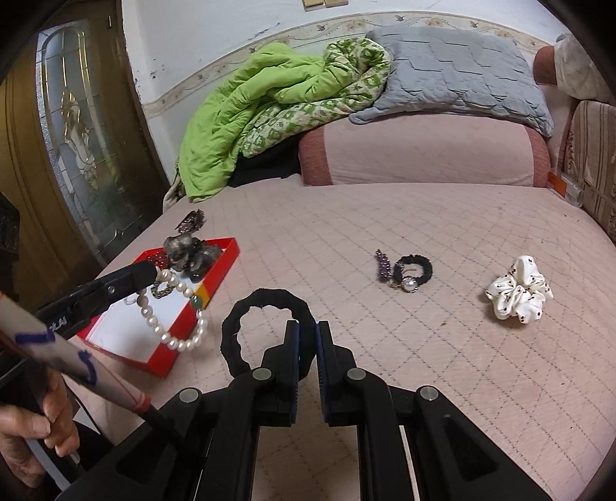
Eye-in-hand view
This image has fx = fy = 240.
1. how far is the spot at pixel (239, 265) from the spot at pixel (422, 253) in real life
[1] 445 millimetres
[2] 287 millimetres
[2]
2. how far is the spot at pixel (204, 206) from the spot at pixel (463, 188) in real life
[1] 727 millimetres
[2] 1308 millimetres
[1]
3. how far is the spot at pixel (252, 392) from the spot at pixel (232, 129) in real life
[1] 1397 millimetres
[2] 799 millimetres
[2]
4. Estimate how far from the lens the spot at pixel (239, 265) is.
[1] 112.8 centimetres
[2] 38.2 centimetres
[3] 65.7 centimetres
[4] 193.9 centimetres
[2]
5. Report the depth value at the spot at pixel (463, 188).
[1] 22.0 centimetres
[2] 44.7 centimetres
[2]
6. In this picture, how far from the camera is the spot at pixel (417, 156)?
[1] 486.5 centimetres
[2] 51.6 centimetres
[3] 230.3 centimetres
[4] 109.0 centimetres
[2]
